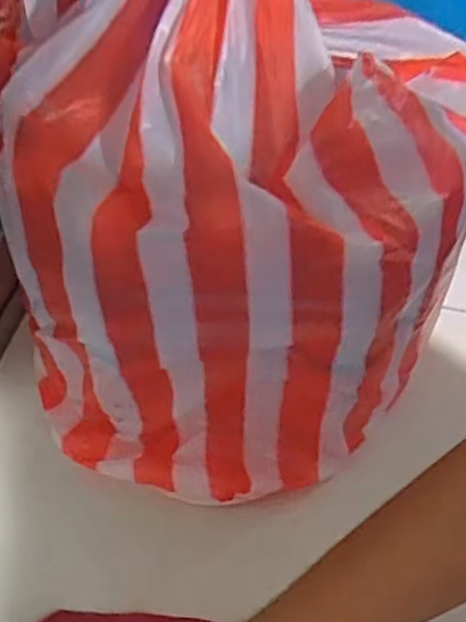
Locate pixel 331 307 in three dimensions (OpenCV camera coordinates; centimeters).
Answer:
(6.1, -0.1, 43.4)

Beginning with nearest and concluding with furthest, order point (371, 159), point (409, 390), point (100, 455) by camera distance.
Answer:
point (371, 159), point (100, 455), point (409, 390)

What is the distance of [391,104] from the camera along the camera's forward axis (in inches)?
16.96

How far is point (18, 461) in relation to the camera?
0.636 m

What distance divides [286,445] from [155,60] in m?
0.262

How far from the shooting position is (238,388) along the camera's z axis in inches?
18.86

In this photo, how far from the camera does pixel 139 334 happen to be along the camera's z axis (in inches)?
18.16

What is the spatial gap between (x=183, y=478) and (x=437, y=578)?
22.5cm

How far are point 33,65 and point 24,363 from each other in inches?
10.04

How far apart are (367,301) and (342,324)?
0.021 metres

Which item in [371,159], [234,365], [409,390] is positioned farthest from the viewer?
[409,390]

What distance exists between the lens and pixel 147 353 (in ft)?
1.540

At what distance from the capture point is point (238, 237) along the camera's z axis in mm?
395

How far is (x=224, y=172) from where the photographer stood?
0.404 metres

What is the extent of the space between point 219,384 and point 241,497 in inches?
3.78

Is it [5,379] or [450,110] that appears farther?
[5,379]

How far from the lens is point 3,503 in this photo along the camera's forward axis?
64.5cm

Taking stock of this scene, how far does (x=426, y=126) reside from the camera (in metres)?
0.451

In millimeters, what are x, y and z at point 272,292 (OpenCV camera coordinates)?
(24, -10, 422)

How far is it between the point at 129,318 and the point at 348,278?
14.1 cm

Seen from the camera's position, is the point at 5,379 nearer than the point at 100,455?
No

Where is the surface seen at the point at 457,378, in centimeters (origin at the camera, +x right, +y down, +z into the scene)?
(19.7, 5.9, 60.6)

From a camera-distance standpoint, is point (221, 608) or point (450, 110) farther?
point (221, 608)
